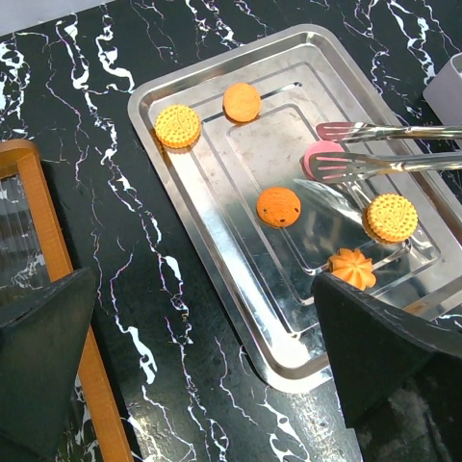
If the pink round cookie @ column 320, row 146 is the target, which direction of camera turn would correct the aim, right or left?
Right
Suppose the pink round cookie @ column 320, row 146 gets nudged to the right in the picture; would it end up more centred?
No
Which vertical edge of the frame is the closest one to the orange flower-shaped cookie @ column 349, row 265, left or right?
Right
